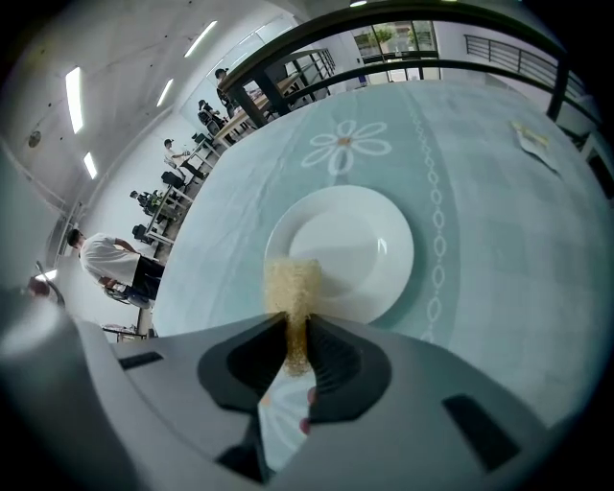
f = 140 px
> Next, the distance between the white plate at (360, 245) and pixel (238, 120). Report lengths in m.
My estimate is 1.781m.
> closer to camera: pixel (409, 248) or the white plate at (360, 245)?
Pixel (409, 248).
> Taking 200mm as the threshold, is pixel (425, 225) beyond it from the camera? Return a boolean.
false
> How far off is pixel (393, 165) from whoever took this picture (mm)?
That's 151mm.
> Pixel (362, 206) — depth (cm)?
Roughly 14.6cm.
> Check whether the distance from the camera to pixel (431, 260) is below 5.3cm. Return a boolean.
false
